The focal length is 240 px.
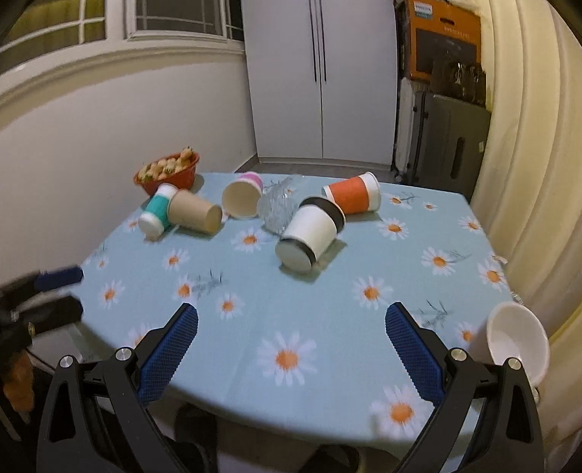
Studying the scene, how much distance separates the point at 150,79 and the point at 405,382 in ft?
3.756

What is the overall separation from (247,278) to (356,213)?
0.748 feet

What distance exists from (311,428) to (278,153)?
5.631ft

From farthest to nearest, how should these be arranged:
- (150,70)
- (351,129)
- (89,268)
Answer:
(351,129), (150,70), (89,268)

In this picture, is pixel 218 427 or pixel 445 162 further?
pixel 445 162

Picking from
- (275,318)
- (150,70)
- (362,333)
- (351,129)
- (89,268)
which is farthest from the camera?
(351,129)

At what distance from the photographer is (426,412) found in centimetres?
15.1

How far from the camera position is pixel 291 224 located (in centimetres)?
31.4

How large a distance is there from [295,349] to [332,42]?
1596 mm

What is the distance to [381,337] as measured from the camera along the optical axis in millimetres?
230

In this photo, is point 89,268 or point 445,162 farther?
point 445,162

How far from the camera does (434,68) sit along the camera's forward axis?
762mm

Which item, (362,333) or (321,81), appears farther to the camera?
(321,81)

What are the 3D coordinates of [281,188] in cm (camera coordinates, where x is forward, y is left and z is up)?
(37.6, 1.5, 7.9)

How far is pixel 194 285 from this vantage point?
30.9 cm

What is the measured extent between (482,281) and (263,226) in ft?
1.235

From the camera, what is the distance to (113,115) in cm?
55.9

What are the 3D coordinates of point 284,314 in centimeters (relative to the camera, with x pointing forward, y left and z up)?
(26.6, 0.8, -9.2)

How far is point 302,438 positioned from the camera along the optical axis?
0.535 feet

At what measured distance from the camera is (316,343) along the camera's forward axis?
0.767ft

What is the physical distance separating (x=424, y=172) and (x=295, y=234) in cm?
103.2

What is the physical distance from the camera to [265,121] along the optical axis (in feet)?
5.034

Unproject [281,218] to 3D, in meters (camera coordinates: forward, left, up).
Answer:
(0.373, 0.015, 0.029)
